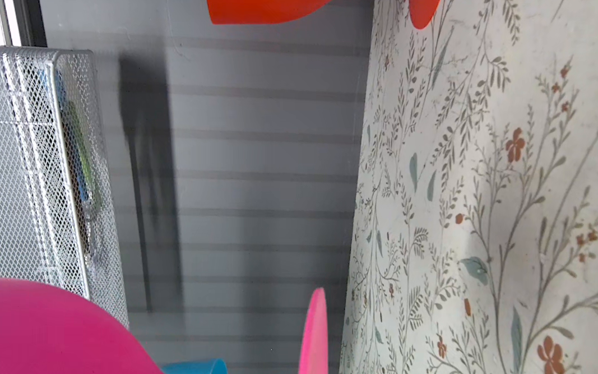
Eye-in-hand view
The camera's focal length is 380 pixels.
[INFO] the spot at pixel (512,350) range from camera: 17.7 cm
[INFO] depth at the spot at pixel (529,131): 17.4 cm
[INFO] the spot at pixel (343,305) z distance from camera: 65.2 cm
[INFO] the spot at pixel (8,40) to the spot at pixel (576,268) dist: 60.4 cm
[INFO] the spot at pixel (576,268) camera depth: 14.2 cm
